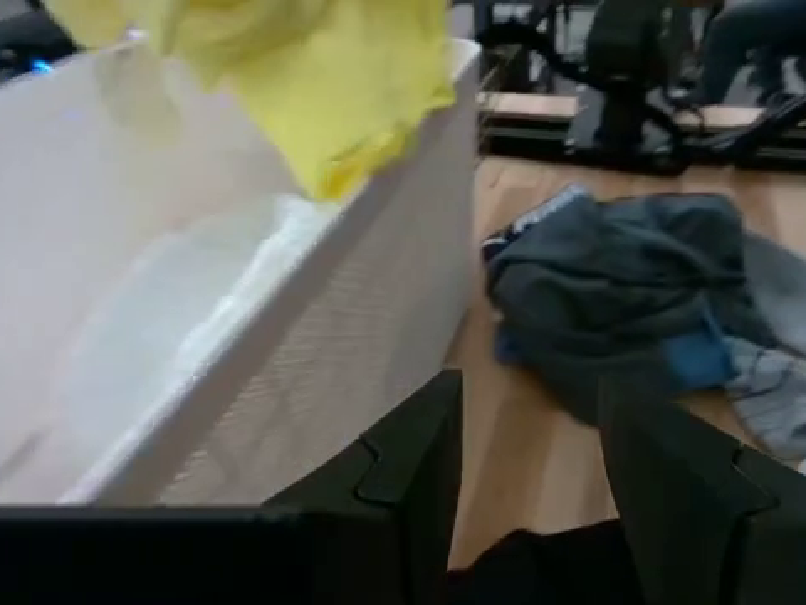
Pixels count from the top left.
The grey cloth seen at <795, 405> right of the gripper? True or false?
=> true
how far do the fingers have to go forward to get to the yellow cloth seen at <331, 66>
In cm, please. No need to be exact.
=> 16
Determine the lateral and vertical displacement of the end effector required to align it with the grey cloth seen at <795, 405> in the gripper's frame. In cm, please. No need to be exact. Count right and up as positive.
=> (21, -14)
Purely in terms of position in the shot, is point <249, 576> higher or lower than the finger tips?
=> lower
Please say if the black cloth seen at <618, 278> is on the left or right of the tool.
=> right
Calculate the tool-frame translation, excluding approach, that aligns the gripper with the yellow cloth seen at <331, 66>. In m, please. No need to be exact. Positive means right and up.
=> (-0.07, 0.07)
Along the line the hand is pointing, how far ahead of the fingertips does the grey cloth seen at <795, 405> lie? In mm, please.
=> 236
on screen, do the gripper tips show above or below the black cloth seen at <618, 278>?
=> below
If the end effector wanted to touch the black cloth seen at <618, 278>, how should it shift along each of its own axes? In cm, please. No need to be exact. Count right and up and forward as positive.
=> (9, -6, 29)
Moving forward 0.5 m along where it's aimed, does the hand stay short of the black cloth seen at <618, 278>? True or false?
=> false
